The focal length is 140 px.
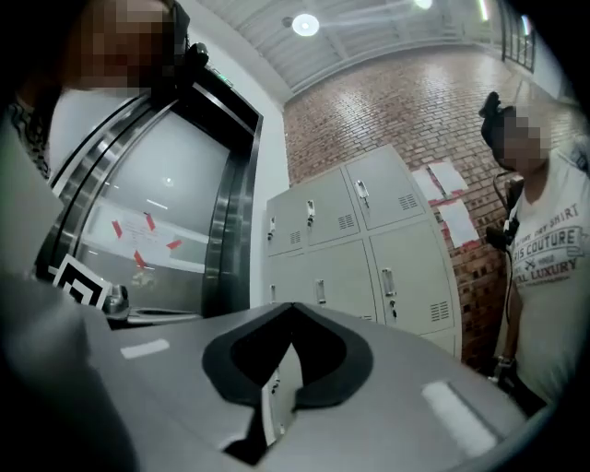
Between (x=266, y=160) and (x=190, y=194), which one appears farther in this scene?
(x=266, y=160)

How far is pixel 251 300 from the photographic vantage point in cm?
70.1

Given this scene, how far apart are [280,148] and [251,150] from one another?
27.99 inches

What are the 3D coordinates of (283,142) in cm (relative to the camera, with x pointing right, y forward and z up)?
(-17.6, 177.6, 131.8)

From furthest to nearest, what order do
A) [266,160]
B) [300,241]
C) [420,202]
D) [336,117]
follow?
[336,117], [266,160], [300,241], [420,202]

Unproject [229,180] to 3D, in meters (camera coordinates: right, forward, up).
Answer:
(-0.540, 1.024, 0.440)

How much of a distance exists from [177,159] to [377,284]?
52.27 inches

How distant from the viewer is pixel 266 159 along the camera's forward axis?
1259 millimetres

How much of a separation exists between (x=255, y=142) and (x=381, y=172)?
1.101 metres

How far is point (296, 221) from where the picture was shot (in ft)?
2.609

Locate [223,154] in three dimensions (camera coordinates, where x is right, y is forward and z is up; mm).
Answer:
(-635, 1046, 705)

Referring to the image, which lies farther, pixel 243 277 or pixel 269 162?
pixel 269 162

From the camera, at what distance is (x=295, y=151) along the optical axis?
1641 millimetres

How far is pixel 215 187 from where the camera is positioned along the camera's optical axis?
2.997 ft

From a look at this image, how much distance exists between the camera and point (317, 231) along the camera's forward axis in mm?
697

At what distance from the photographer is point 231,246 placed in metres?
0.784

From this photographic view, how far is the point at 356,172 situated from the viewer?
0.662m

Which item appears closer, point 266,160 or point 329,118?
point 266,160

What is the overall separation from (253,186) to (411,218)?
3.133 ft

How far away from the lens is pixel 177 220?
647 millimetres

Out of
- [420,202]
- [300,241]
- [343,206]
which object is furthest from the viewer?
[300,241]

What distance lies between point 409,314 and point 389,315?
7.4 cm

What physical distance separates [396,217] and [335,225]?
0.276 meters
